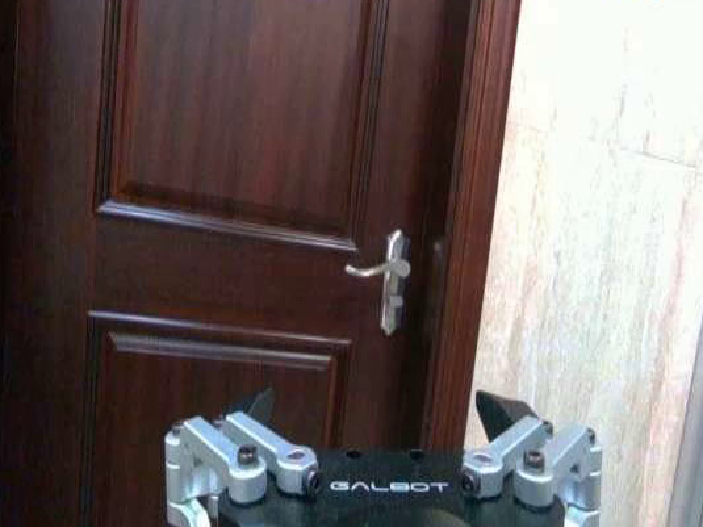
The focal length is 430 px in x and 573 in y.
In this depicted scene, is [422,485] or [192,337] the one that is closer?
[422,485]

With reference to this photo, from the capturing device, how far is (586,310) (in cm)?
76.6

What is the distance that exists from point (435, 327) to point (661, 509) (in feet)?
1.910

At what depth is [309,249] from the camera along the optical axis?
2.476ft

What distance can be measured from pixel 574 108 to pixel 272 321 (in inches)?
23.44

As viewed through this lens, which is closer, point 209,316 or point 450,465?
point 450,465

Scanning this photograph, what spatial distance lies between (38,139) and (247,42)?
1.127 feet

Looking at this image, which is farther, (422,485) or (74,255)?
(74,255)

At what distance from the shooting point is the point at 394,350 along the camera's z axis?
80.3 cm

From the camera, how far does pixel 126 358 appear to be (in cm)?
71.9

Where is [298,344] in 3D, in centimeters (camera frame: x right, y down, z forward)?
(-9.4, 11.1, 77.2)

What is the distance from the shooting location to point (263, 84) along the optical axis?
714 mm

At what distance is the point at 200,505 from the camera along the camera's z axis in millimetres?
151

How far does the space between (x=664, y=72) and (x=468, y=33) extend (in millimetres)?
373

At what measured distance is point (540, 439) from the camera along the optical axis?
0.144m

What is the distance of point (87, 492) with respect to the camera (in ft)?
2.405

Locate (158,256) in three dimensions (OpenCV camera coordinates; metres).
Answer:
(-0.321, -0.008, 0.708)

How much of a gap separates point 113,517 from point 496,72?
86.2cm

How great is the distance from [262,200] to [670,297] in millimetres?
780

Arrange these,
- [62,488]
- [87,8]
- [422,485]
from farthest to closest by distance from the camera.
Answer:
[62,488] > [87,8] > [422,485]

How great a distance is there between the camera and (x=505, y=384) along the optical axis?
2.452 ft

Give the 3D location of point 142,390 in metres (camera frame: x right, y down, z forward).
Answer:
(-0.358, 0.164, 0.730)

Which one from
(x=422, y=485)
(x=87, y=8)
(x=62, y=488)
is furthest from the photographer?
(x=62, y=488)
